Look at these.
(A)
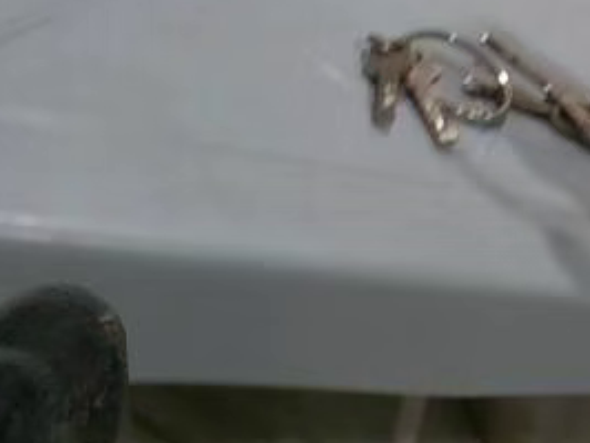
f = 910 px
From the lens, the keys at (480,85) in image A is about 298 millimeters away.
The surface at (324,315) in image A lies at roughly 200 millimeters from the camera.
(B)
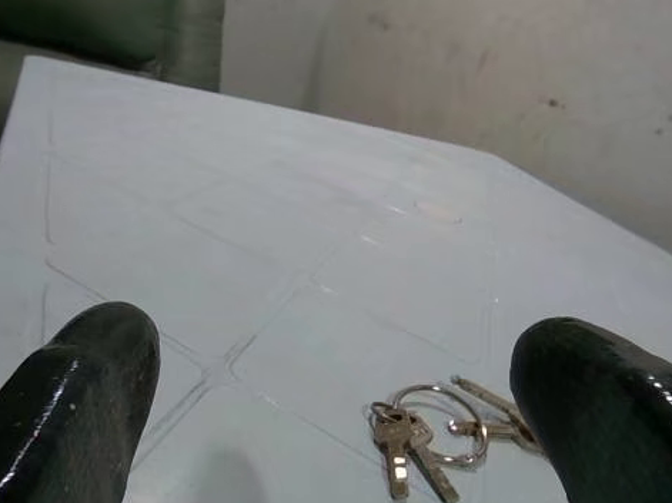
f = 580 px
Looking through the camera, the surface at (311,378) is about 248 millimeters away.
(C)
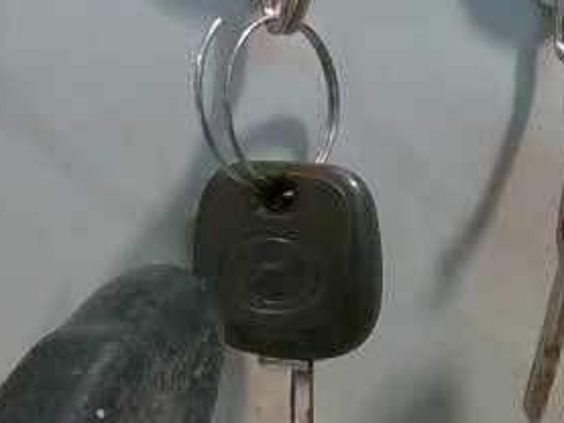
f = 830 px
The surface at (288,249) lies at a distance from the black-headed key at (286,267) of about 3 millimeters.
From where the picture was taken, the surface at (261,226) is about 138 millimeters away.
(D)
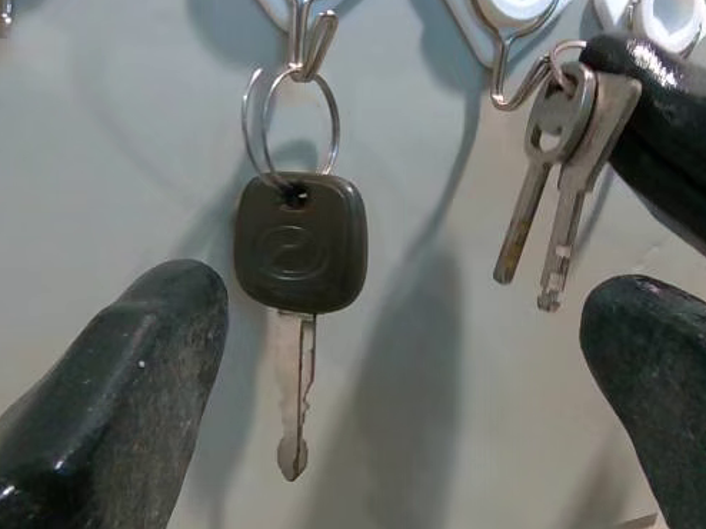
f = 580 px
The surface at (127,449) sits 64 millimeters from the camera.
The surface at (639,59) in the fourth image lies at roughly 130 millimeters from the camera.
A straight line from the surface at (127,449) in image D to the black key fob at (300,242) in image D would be 77 millimeters long.
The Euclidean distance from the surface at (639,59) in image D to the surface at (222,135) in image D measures 98 millimeters.
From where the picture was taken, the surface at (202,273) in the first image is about 182 millimeters away.
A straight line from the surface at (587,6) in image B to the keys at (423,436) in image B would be 985 millimeters long.
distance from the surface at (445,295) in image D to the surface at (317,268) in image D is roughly 54 millimeters
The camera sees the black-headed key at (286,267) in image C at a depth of 138 millimeters.
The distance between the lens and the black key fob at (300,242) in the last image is 137 millimeters.
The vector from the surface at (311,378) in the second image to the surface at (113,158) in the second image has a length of 281 millimeters.
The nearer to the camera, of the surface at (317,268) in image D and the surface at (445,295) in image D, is the surface at (317,268) in image D.
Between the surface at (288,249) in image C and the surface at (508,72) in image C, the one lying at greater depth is the surface at (508,72) in image C.
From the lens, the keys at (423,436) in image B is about 231 millimeters away.
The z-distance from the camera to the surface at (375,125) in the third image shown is 157 millimeters.
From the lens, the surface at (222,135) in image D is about 136 millimeters away.
